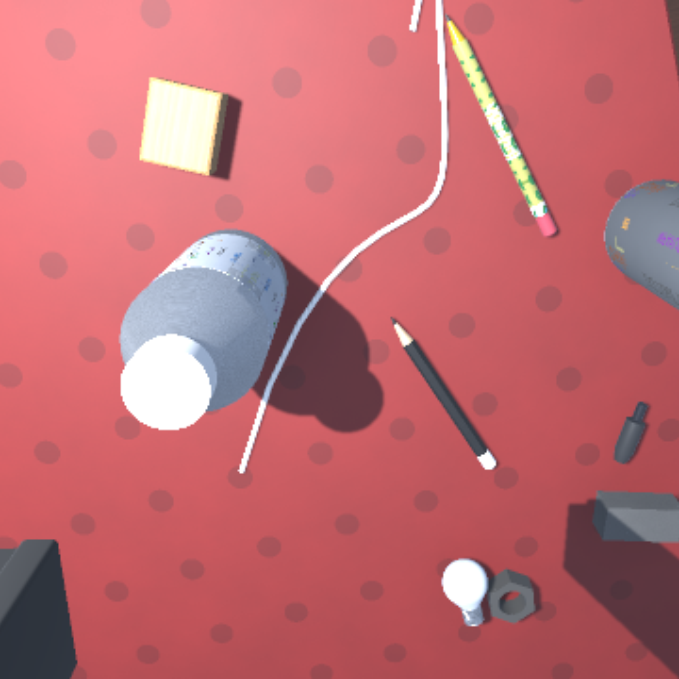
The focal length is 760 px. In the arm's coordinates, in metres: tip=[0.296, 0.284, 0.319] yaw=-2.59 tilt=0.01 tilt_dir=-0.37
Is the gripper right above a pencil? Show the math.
Pencil: at (446, 398)
Where the gripper would land: (364, 248)
Gap right in the picture ≈ 0.043 m
Gap up in the picture ≈ -0.083 m
Picture right, in the arm's axes = (cos(yaw), sin(yaw)) = (cos(-2.59), sin(-2.59)) = (-0.852, -0.524)
Picture up, in the arm's axes = (-sin(yaw), cos(yaw)) = (0.524, -0.852)
Move = gap right · picture right + gap up · picture up = 0.043 · (-0.852, -0.524) + (-0.083) · (0.524, -0.852) = (-0.080, 0.048) m
Goal = tip + move = (0.296, 0.284) + (-0.080, 0.048) = (0.216, 0.332) m
Length of the move = √((-0.080)² + 0.048²) = 0.093 m
Lined up (within 0.02 m)? 0.093 ≥ 0.02, so no
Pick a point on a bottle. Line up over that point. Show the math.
Bottle: at (202, 329)
Where the gripper would land: (364, 248)
Gap right in the picture ≈ -0.061 m
Gap up in the picture ≈ -0.004 m
Picture right, in the arm's axes = (cos(yaw), sin(yaw)) = (cos(-2.59), sin(-2.59)) = (-0.852, -0.524)
Picture up, in the arm's axes = (-sin(yaw), cos(yaw)) = (0.524, -0.852)
Move = gap right · picture right + gap up · picture up = -0.061 · (-0.852, -0.524) + (-0.004) · (0.524, -0.852) = (0.050, 0.035) m
Goal = tip + move = (0.296, 0.284) + (0.050, 0.035) = (0.346, 0.319) m
Length of the move = √(0.050² + 0.035²) = 0.061 m
Lined up to begin with (within 0.02 m)? 0.061 ≥ 0.02, so no
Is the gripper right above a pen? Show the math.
Pen: at (500, 129)
Where the gripper would land: (364, 248)
Gap right in the picture ≈ 0.067 m
Gap up in the picture ≈ 0.060 m
Picture right, in the arm's axes = (cos(yaw), sin(yaw)) = (cos(-2.59), sin(-2.59)) = (-0.852, -0.524)
Picture up, in the arm's axes = (-sin(yaw), cos(yaw)) = (0.524, -0.852)
Move = gap right · picture right + gap up · picture up = 0.067 · (-0.852, -0.524) + 0.060 · (0.524, -0.852) = (-0.026, -0.086) m
Goal = tip + move = (0.296, 0.284) + (-0.026, -0.086) = (0.270, 0.198) m
Length of the move = √((-0.026)² + (-0.086)²) = 0.090 m
Lined up (within 0.02 m)? 0.090 ≥ 0.02, so no
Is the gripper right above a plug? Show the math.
Plug: at (630, 434)
Where the gripper would land: (364, 248)
Gap right in the picture ≈ 0.146 m
Gap up in the picture ≈ -0.104 m
Picture right, in the arm's axes = (cos(yaw), sin(yaw)) = (cos(-2.59), sin(-2.59)) = (-0.852, -0.524)
Picture up, in the arm's axes = (-sin(yaw), cos(yaw)) = (0.524, -0.852)
Move = gap right · picture right + gap up · picture up = 0.146 · (-0.852, -0.524) + (-0.104) · (0.524, -0.852) = (-0.179, 0.012) m
Goal = tip + move = (0.296, 0.284) + (-0.179, 0.012) = (0.117, 0.296) m
Length of the move = √((-0.179)² + 0.012²) = 0.179 m
Lined up (within 0.02 m)? 0.179 ≥ 0.02, so no
